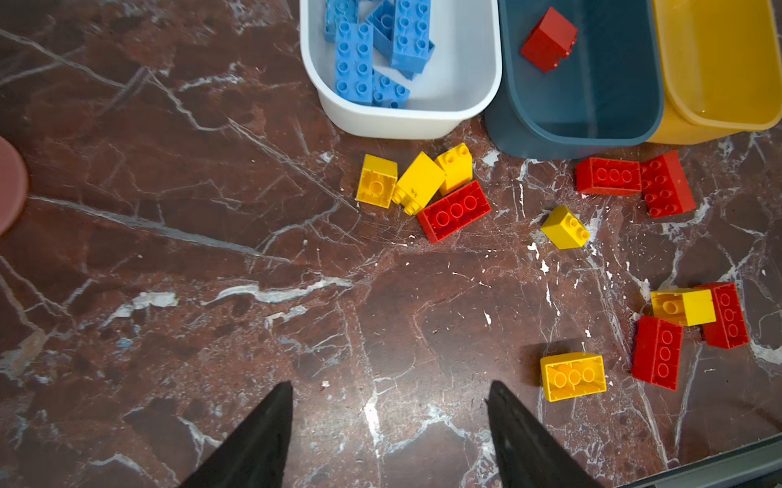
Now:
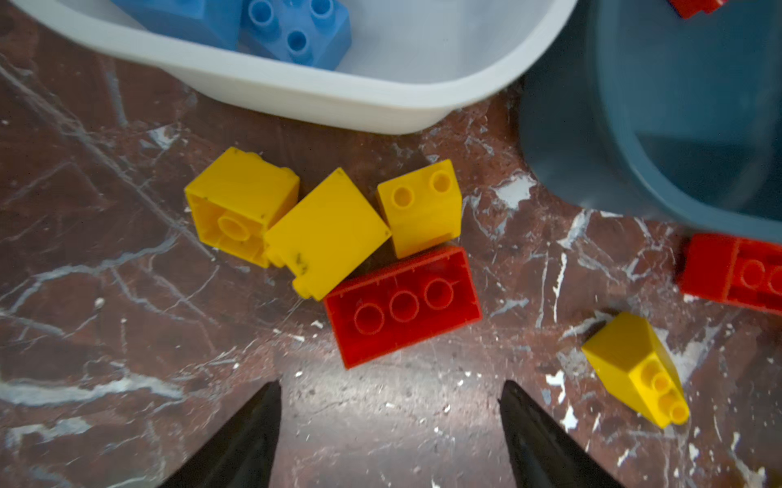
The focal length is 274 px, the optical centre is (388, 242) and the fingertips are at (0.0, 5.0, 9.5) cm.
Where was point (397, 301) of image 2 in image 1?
[453, 208]
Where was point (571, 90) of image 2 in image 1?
[505, 107]
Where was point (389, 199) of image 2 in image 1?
[444, 161]
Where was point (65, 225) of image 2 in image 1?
[285, 206]
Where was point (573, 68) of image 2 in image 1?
[503, 98]
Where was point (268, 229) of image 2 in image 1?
[398, 180]
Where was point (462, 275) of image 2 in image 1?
[478, 192]
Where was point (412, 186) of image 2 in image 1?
[452, 154]
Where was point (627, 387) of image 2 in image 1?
[562, 233]
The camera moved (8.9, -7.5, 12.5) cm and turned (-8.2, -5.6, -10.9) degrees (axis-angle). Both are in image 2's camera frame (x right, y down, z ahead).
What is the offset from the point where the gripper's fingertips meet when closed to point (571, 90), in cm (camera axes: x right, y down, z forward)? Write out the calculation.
Match in image 1: (505, 107)
Lens distortion: small, but non-square pixels can throw off triangulation
Depth ≈ 8.9 cm
Right of the camera ≈ 5.9 cm
Down from the camera ≈ -4.6 cm
Offset = (right, down, depth) - fingertips = (5.9, -4.6, 8.9) - (0.0, 5.0, 9.5) = (5.9, -9.6, -0.6) cm
Between the fingers? no
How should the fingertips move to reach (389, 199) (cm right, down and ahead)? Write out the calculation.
Match in image 1: (444, 161)
Lens distortion: small
Without the rotation = (444, 161) rotated by (8.2, 5.6, 10.9) degrees = (496, 129)
Parallax in x = 496 - 389 = 107 px
Pixels from centre = 496 - 388 = 108 px
Depth = (focal length × move right - pixels from centre × move ahead) / parallax = (274 × 8.9 - 108 × 12.5) / 107 = (2438.6 - 1350) / 107 = 1088.6 / 107 = 10.2 cm
Right of the camera = (x - centre x) × depth / focal length = (389 - 388) × 10.2 / 274 = 0.0 cm
Down from the camera = (y - centre y) × depth / focal length = (199 - 242) × 10.2 / 274 = -1.6 cm
Offset = (right, down, depth) - fingertips = (0.0, -1.6, 10.2) - (0.0, 5.0, 9.5) = (0.0, -6.6, 0.7) cm
Between the fingers? no
